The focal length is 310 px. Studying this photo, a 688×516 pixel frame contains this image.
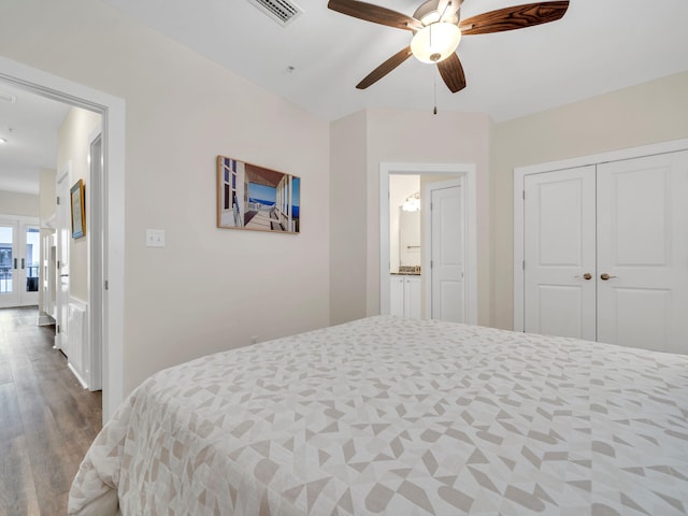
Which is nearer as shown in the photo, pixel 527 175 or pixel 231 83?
pixel 231 83

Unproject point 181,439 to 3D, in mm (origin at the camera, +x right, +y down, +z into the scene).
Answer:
(-394, 439, 741)

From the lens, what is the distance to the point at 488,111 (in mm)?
2996

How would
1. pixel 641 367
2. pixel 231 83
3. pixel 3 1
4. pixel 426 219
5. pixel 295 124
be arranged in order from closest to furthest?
1. pixel 641 367
2. pixel 3 1
3. pixel 231 83
4. pixel 295 124
5. pixel 426 219

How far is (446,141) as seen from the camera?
9.95 ft

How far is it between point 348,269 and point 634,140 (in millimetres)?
2695

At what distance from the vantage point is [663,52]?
2.18 metres

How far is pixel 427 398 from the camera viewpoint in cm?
82

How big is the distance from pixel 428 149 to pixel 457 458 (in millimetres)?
2911

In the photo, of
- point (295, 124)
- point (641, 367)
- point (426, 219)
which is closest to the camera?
point (641, 367)

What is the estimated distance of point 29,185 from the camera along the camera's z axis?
6.11 meters

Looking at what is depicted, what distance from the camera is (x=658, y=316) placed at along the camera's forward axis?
2504mm

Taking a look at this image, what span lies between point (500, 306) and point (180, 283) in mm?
3036

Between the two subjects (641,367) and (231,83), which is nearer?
(641,367)

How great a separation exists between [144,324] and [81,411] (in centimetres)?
94

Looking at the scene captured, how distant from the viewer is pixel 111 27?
180cm

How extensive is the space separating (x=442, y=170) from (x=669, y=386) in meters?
2.46

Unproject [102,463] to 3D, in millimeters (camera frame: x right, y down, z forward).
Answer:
(-774, 661, 982)

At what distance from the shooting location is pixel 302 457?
1.92 feet

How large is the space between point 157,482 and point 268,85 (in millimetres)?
2742

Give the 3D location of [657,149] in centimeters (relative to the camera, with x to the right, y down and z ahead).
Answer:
(254, -88, 248)

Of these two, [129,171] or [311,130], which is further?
[311,130]

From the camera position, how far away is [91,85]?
5.70 feet
